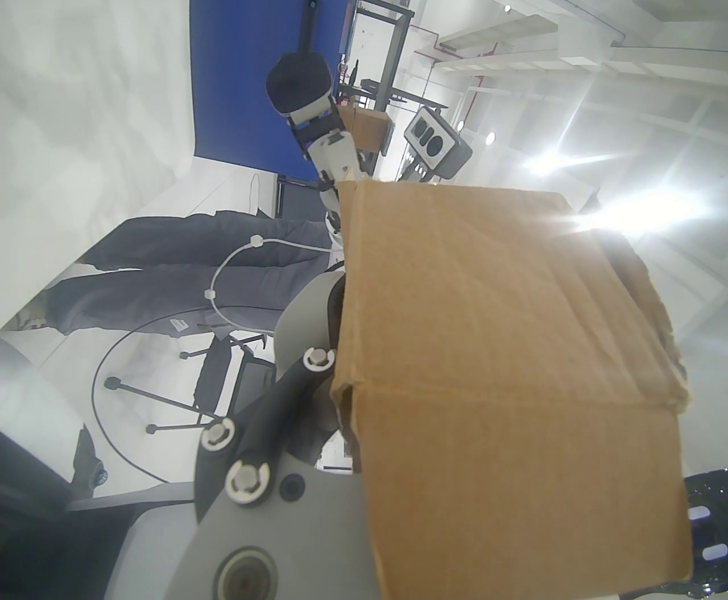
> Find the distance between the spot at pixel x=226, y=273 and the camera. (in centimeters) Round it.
80 centimeters
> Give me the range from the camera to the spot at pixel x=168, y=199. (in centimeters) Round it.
152 centimeters
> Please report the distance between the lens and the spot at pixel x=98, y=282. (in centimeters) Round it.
76 centimeters
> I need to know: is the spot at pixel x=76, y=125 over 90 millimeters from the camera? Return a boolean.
true
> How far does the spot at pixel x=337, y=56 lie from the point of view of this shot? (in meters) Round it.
0.43 meters
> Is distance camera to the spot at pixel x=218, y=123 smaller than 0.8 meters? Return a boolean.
true
